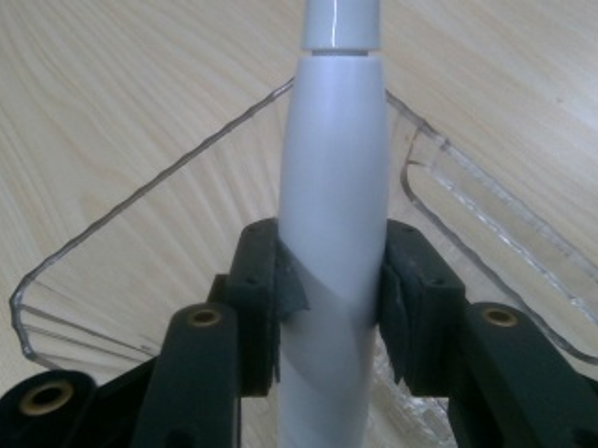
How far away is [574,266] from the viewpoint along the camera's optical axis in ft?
0.626

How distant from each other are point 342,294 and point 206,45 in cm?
23.5

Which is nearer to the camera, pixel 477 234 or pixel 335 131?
pixel 335 131

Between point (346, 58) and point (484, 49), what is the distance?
21.7 cm

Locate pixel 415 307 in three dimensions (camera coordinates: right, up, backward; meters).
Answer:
(0.021, -0.015, -0.074)

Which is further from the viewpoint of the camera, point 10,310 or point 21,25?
point 21,25

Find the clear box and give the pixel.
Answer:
(174, 200)

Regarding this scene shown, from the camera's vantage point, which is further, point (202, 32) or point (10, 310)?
point (202, 32)

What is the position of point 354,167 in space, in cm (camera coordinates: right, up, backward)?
(1.1, 1.1, -8.1)

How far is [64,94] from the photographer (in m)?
0.253

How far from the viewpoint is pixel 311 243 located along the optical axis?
8.4cm

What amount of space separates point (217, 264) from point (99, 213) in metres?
0.073

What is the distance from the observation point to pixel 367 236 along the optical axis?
85 mm

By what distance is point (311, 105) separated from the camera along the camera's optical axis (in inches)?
3.20

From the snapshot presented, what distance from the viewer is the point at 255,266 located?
0.078 meters

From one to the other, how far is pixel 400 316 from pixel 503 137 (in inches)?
7.23

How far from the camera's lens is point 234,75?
254 millimetres

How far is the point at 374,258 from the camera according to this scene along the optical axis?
0.287 ft
